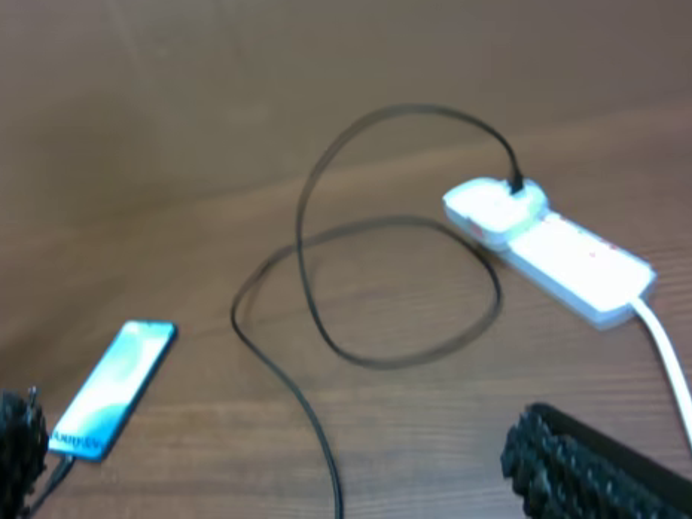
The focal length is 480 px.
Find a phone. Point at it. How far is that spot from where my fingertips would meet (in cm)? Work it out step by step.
Where the fingertips would meet: pixel (286, 426), depth ≈ 9.5 cm
Phone: pixel (88, 429), depth ≈ 45.8 cm
Ahead = object depth − fingertip depth = 45.8 − 9.5 = 36.3 cm
Right of the fingertips ≈ -18.9 cm
Down from the fingertips ≈ 13.7 cm
Total distance = √(ahead² + right² + down²) = √(36.3² + (-18.9)² + 13.7²) = 43.2 cm
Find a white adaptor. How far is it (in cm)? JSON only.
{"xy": [581, 266], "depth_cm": 40.0}
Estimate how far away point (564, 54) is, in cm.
57.2
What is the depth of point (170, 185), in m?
0.75
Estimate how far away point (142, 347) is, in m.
0.52
